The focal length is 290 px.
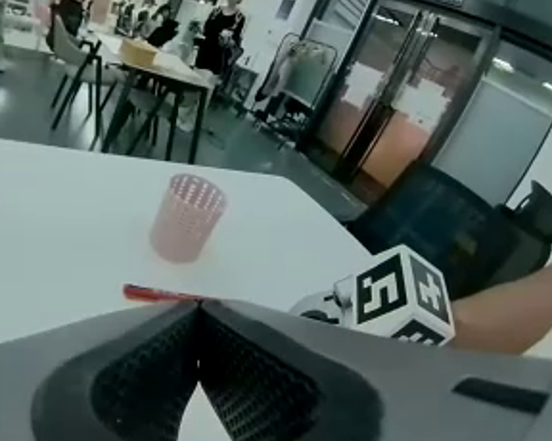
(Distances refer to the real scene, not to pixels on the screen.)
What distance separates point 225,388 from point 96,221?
356 mm

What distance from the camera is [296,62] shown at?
402.2 centimetres

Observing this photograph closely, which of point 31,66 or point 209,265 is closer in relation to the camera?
point 209,265

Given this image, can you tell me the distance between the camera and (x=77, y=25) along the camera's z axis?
103.31 inches

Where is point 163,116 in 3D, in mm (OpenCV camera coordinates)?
(-731, -690, 1736)

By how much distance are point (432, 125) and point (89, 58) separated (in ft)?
11.394

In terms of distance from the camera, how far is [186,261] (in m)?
0.410

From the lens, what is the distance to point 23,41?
8.520ft

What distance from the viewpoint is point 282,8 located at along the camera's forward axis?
385.5 cm

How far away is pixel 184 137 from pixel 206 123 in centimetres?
88.1

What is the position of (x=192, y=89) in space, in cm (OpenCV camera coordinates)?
(-49.9, -82.0, 163.1)

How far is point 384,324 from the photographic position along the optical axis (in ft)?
0.793

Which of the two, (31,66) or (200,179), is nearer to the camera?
(200,179)

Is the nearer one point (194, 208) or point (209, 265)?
point (194, 208)

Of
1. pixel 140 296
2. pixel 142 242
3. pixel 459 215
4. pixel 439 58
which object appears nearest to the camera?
pixel 140 296

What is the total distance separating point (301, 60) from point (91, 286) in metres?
4.459

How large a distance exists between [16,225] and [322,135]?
4073 millimetres

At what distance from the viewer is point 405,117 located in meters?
3.334

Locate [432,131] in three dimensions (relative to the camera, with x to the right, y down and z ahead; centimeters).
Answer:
(180.5, -92.3, 315.7)

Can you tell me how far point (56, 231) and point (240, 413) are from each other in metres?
0.347

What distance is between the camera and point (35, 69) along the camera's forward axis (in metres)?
2.194

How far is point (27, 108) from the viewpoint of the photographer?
1.619 m

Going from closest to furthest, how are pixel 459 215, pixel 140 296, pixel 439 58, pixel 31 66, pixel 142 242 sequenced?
1. pixel 140 296
2. pixel 142 242
3. pixel 459 215
4. pixel 31 66
5. pixel 439 58
